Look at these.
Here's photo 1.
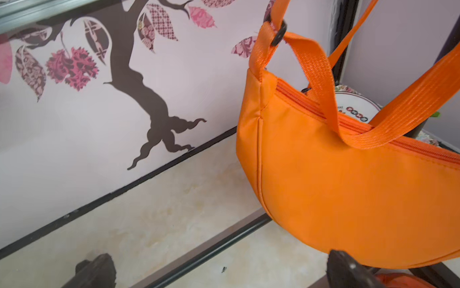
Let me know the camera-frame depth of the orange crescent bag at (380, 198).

Approx. 10.7 inches

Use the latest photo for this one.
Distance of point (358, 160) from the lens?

Approx. 10.5 inches

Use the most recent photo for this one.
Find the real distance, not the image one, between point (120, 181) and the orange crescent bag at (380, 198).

Approx. 23.3 inches

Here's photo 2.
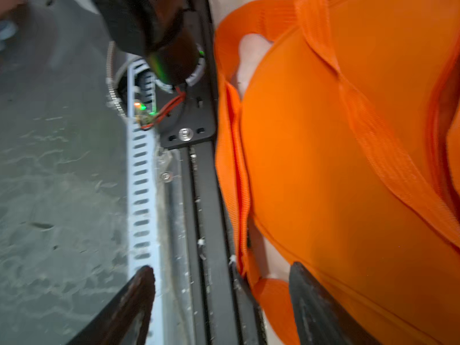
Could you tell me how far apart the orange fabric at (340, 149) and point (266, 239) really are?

Approx. 4.0 inches

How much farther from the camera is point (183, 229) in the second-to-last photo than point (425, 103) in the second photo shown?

13.5 inches

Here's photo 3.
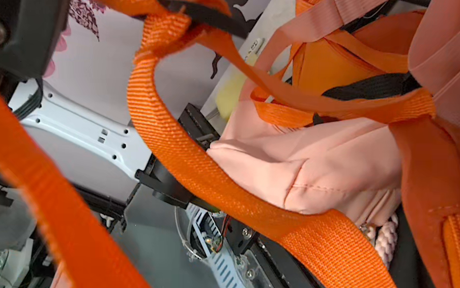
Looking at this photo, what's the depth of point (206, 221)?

Approx. 22.0 inches

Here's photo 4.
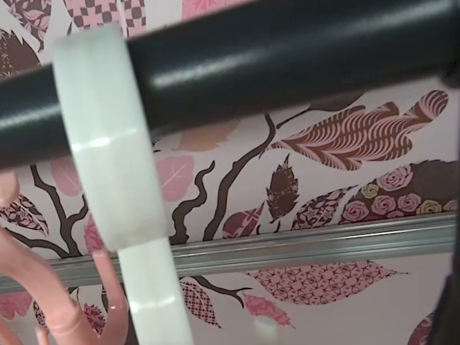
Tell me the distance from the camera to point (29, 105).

Approx. 3.2 inches

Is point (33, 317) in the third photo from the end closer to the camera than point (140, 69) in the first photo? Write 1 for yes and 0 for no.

1

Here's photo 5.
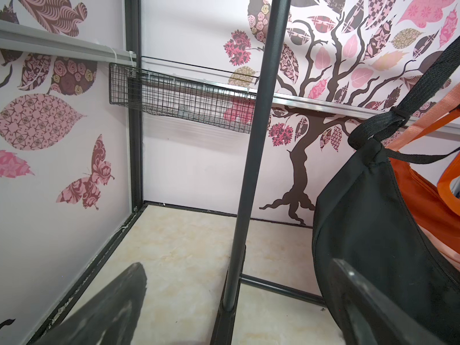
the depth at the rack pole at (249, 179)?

Approx. 11.2 inches

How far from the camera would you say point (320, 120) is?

Approx. 25.4 inches

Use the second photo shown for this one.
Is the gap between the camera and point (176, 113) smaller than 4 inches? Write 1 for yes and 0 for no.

0

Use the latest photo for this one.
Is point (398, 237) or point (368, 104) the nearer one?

Point (398, 237)

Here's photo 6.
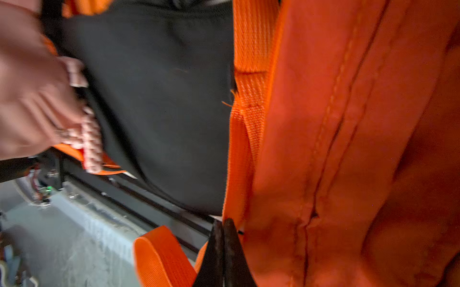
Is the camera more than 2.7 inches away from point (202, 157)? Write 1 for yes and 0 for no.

1

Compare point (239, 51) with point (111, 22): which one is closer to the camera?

Point (239, 51)

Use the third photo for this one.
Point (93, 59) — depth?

Approx. 27.3 inches

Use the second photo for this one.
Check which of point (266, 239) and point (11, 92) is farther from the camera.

Point (11, 92)

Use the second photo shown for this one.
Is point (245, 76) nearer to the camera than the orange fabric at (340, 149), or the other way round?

The orange fabric at (340, 149)

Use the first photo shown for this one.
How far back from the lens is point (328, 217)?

Approx. 11.3 inches

